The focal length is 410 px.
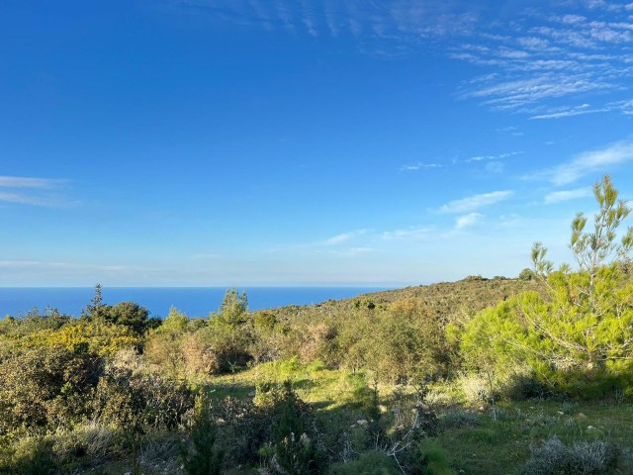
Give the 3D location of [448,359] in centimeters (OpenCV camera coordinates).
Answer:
(420, 389, 1314)

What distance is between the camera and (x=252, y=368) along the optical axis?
16656 mm

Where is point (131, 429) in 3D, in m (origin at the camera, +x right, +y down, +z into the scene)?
(-3.07, 3.18, 6.82)

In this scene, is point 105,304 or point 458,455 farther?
point 105,304

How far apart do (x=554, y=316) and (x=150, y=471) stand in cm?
920

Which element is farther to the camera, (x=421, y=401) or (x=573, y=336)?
(x=573, y=336)

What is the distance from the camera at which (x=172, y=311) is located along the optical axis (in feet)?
85.8

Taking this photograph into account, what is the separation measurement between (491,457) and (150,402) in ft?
19.5

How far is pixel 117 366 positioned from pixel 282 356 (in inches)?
359

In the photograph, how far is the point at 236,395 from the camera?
11.5 meters

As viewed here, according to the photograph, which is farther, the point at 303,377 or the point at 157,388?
the point at 303,377

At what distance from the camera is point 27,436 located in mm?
6645

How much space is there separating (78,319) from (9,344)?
12.0 metres

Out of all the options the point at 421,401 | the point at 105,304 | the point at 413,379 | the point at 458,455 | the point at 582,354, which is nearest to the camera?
the point at 458,455

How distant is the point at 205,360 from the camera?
1599 cm

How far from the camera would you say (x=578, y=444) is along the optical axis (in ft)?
17.6

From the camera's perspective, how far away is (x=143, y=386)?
8.23 m

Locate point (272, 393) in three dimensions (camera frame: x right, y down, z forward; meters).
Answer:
(-0.75, 2.67, 7.07)

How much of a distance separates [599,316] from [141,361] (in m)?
14.3

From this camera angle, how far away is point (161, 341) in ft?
57.3

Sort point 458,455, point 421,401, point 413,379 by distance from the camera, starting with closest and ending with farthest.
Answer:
point 458,455 < point 421,401 < point 413,379

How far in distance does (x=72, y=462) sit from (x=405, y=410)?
5.27m

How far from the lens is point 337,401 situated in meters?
10.4
